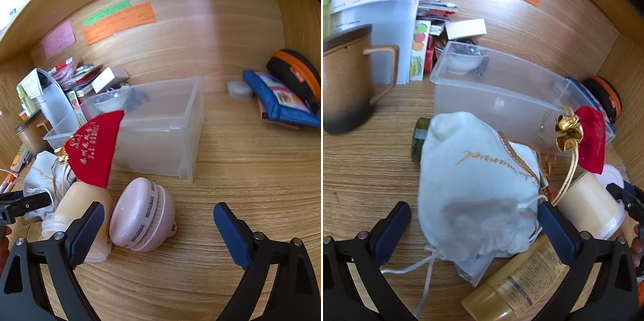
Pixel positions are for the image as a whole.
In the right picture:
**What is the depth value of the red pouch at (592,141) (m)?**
Approximately 0.116 m

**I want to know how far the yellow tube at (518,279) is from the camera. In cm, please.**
Approximately 8.0 cm

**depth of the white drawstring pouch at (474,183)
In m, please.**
Approximately 0.090 m

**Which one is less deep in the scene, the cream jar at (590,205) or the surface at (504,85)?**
The cream jar at (590,205)

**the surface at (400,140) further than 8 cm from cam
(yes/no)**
Yes

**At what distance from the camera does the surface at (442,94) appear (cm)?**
Approximately 11.0 cm

